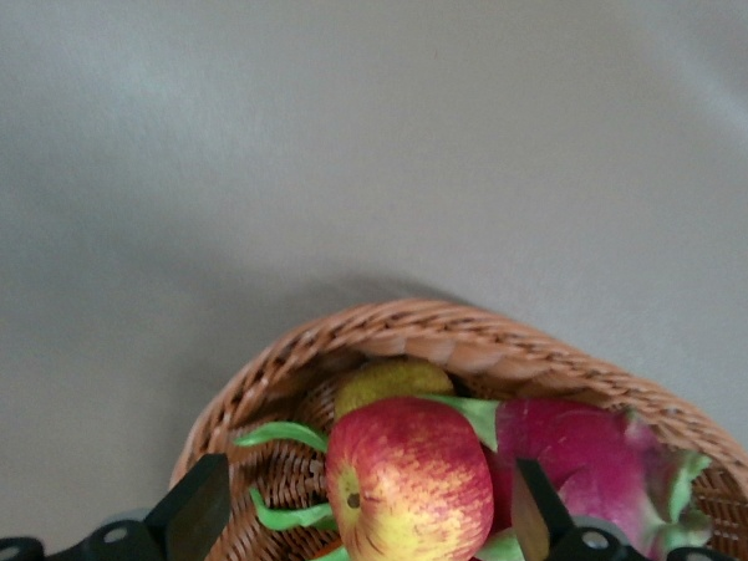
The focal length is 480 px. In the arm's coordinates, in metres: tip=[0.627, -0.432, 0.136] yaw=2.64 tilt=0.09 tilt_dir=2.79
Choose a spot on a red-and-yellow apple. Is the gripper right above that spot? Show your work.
Red-and-yellow apple: pixel (411, 486)
Spot straight below the gripper: (371, 475)
Gap right in the picture ≈ 0.014 m
Gap up in the picture ≈ -0.004 m
Picture right, in the arm's axes = (cos(yaw), sin(yaw)) = (cos(2.64), sin(2.64)) = (-0.877, 0.481)
Picture up, in the arm's axes = (-sin(yaw), cos(yaw)) = (-0.481, -0.877)
Move = gap right * picture right + gap up * picture up = 0.014 * (-0.877, 0.481) + (-0.004) * (-0.481, -0.877) = (-0.010, 0.010) m
Goal = tip + move = (0.627, -0.432) + (-0.010, 0.010) = (0.617, -0.422) m
Length of the move = sqrt((-0.010)^2 + 0.010^2) = 0.014 m
Lined up (within 0.02 m)? 0.014 < 0.02, so yes
